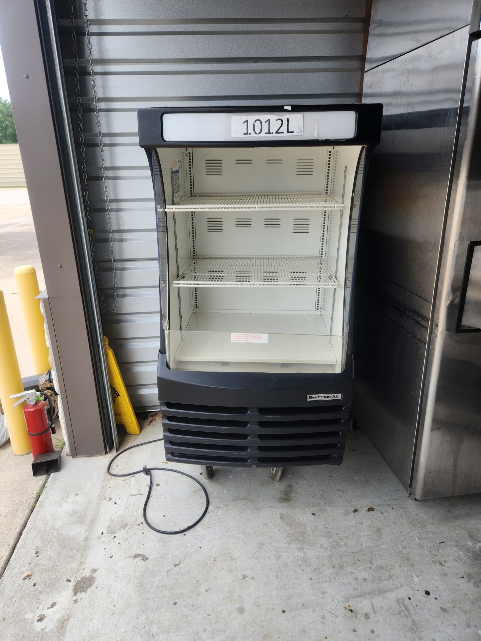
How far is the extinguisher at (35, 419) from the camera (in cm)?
213.9
